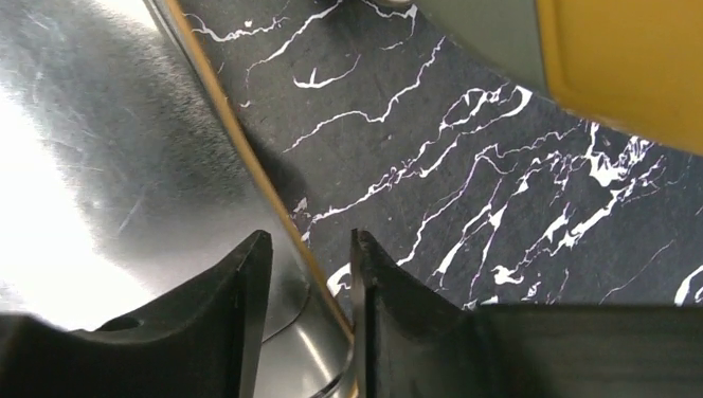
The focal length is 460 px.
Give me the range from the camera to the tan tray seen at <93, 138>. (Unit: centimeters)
13.5
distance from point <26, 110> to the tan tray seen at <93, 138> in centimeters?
1.9
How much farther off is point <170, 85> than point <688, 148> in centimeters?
6.6
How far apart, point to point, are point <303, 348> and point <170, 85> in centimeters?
11.0
